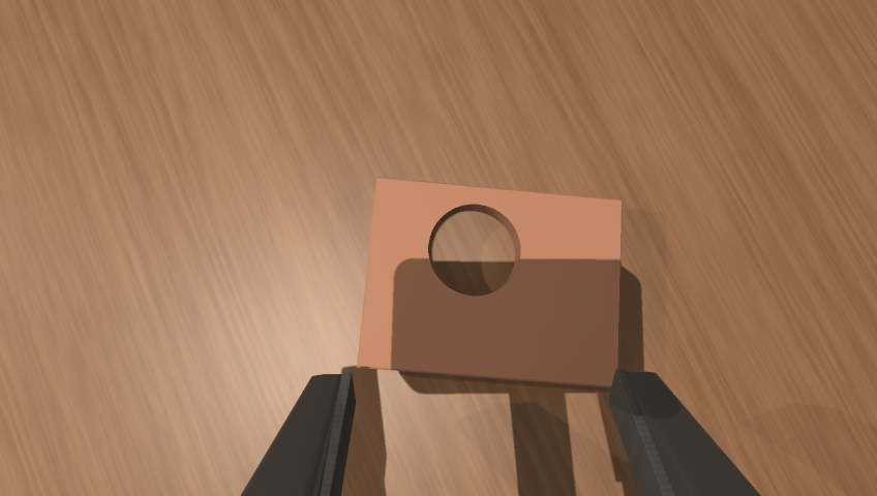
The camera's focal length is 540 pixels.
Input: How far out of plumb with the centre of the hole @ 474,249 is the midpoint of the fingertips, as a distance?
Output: Approx. 0.036m
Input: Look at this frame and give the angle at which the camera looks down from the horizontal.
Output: Approx. 80 deg
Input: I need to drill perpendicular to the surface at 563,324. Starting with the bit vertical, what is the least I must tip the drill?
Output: Approx. 0 deg
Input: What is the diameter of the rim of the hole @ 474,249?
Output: Approx. 0.026m
